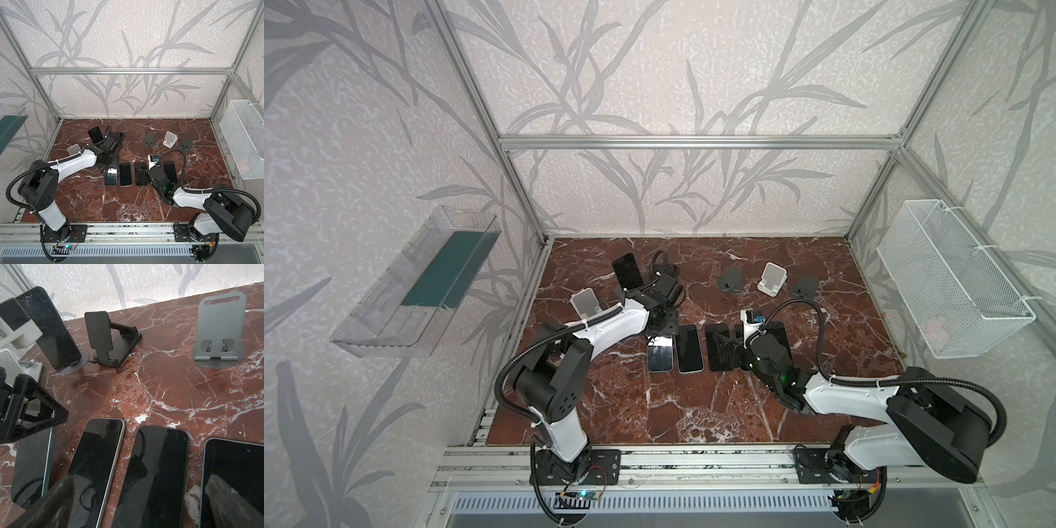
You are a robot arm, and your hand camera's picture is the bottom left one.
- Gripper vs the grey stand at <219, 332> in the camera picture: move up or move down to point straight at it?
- Up
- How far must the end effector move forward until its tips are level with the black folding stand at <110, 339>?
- Roughly 24.7 cm
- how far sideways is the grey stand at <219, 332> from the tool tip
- Right 11.7 cm
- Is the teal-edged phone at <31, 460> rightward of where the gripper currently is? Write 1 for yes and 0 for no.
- 0
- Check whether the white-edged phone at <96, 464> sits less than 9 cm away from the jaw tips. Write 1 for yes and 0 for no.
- 0
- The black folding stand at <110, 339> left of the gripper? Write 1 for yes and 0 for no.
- 1
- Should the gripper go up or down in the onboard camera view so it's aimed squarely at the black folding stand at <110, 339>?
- Up
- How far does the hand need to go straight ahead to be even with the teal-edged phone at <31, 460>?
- Roughly 9.1 cm
